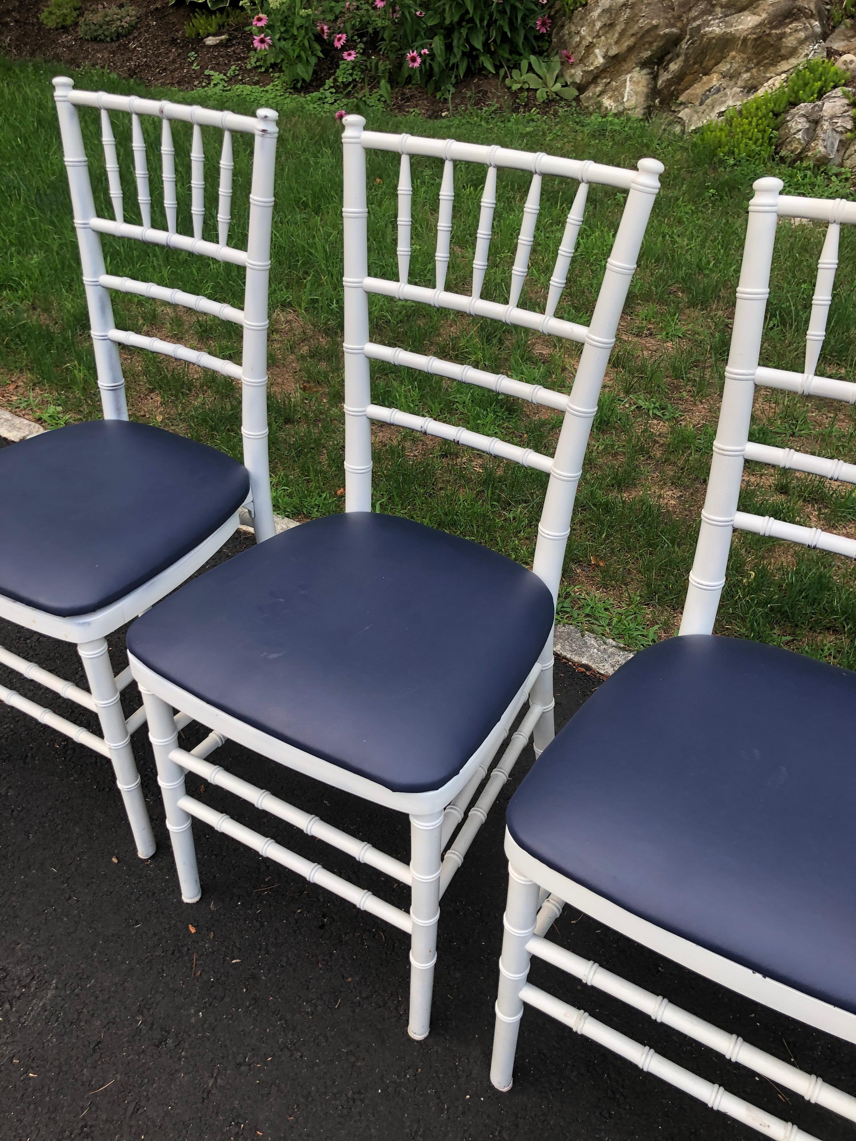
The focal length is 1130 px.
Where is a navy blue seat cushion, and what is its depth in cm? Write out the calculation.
Pixel: (357, 643)
Endpoints: (131, 632), (539, 653)
Span in the image = √((539 - 131)² + (653 - 632)²) = 409 px
True span ≈ 44.7 cm
Distance = focal length · true span / span in the image = 1130 · 44.7 / 409 = 123.5 cm
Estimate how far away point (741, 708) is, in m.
1.161
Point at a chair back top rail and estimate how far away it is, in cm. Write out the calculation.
Pixel: (500, 159)
Endpoints: (361, 138), (637, 177)
Span in the image = √((637 - 361)² + (177 - 138)²) = 279 px
True span ≈ 30.9 cm
Distance = focal length · true span / span in the image = 1130 · 30.9 / 279 = 125.2 cm
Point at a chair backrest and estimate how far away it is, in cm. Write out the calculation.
Pixel: (483, 307)
Endpoints: (469, 143), (555, 595)
Span in the image = √((555 - 469)² + (595 - 143)²) = 460 px
True span ≈ 54.0 cm
Distance = focal length · true span / span in the image = 1130 · 54.0 / 460 = 132.7 cm
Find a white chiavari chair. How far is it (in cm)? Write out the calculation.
Pixel: (388, 588)
Endpoints: (299, 869), (532, 157)
Span in the image = √((532 - 299)² + (869 - 157)²) = 749 px
True span ≈ 83.3 cm
Distance = focal length · true span / span in the image = 1130 · 83.3 / 749 = 125.7 cm
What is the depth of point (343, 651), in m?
1.211
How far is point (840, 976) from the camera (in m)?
0.950
